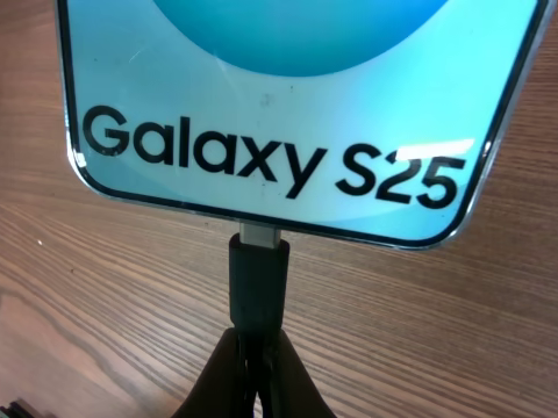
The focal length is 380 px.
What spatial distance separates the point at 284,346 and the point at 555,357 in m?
0.211

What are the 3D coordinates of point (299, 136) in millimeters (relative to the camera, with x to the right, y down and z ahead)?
(3, -11, 57)

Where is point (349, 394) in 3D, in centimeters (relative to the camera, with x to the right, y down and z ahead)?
(4.8, 12.9, 26.4)

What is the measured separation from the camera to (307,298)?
280 mm

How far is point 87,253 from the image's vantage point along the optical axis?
388 mm

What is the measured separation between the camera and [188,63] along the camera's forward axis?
0.055 metres

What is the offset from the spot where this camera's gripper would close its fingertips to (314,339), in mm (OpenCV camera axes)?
(32, 61, 182)

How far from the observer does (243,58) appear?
0.178 ft

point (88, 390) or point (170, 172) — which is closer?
point (170, 172)

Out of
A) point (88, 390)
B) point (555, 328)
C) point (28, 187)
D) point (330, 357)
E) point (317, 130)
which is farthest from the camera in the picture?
point (28, 187)

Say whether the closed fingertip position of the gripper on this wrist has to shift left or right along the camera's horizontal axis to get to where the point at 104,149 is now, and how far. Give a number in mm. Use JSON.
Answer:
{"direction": "left", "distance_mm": 23}

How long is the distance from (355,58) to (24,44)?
1.858 ft

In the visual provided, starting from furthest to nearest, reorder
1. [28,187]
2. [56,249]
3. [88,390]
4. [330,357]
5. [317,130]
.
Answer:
[28,187] → [56,249] → [88,390] → [330,357] → [317,130]

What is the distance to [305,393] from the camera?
0.203 ft

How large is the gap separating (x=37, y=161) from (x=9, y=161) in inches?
2.45

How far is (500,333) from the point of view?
228 mm

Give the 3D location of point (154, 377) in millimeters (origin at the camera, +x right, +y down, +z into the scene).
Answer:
(-116, 157, 341)

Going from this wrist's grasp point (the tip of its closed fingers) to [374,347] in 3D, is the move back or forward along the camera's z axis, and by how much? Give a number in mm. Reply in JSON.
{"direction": "forward", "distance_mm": 164}

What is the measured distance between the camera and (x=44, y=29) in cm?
44.6

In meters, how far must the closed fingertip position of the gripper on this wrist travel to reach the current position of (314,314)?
0.190

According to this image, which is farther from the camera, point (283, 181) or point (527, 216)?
point (527, 216)

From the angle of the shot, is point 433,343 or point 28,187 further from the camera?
point 28,187

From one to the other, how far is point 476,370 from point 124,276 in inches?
11.89

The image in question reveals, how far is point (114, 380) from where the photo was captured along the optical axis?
36.4cm

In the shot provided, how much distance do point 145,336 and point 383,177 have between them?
346 millimetres

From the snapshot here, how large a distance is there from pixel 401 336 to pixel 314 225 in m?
0.219

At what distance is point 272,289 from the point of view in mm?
79
